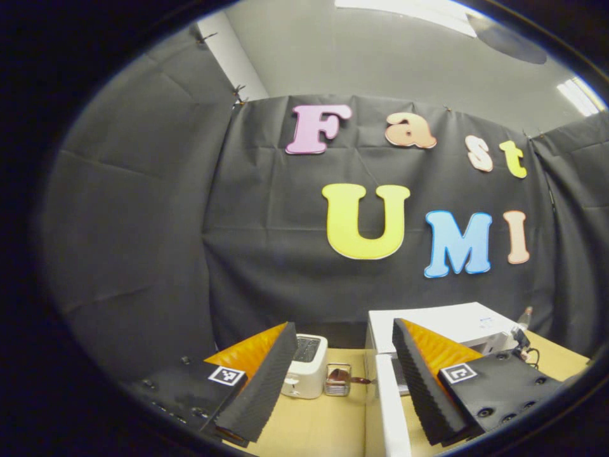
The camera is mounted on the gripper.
(1) Estimate the camera's range to the spot at [317, 291]. No need to be exact. Reply in plain English.
Solution: Looking through the camera, the spot at [317, 291] is about 74 cm away.
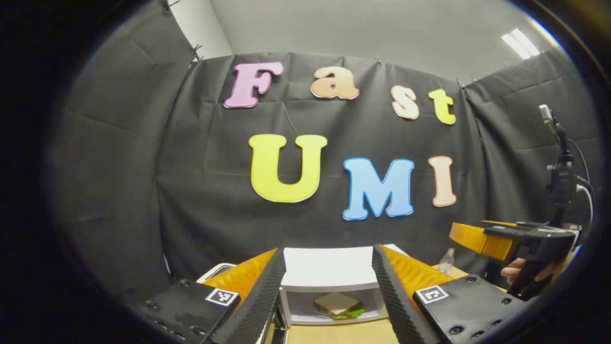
(2) Estimate the camera's range to the spot at [253, 241]. No need to be exact. Reply in plain English.
Solution: Looking through the camera, the spot at [253, 241] is about 74 cm away.
